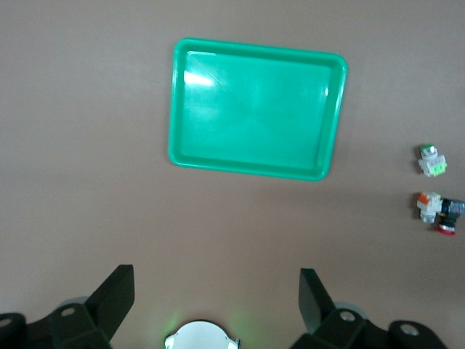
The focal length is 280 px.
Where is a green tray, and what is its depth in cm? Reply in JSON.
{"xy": [256, 109], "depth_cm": 58.6}
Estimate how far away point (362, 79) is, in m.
0.569
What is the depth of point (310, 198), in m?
0.633
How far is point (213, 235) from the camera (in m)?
0.659
